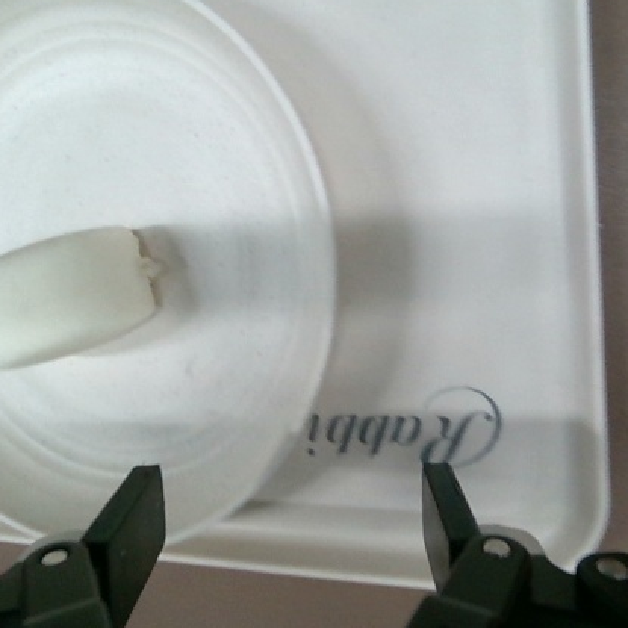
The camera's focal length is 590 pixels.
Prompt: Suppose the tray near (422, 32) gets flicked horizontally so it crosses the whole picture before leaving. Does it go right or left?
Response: left

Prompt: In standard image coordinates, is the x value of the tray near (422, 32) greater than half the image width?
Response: yes

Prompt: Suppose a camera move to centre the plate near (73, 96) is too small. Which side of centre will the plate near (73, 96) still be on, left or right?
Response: left

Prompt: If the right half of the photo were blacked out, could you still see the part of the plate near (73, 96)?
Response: yes

